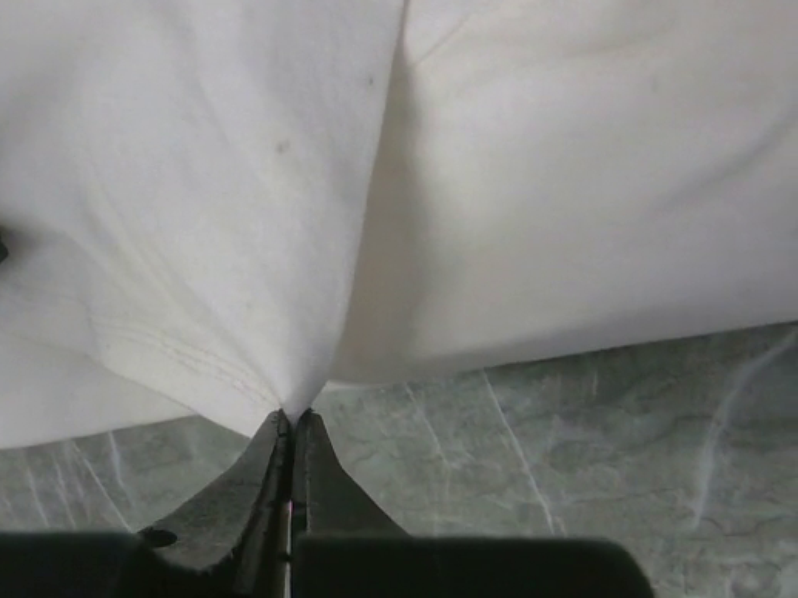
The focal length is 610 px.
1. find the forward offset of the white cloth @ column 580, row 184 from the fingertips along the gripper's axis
About 2.6 centimeters along the axis.
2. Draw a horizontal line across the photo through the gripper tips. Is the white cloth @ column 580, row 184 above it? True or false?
True.
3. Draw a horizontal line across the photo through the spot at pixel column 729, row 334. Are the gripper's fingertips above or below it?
The gripper's fingertips appear below the spot at pixel column 729, row 334 in the photo.
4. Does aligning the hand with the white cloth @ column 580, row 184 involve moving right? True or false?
True
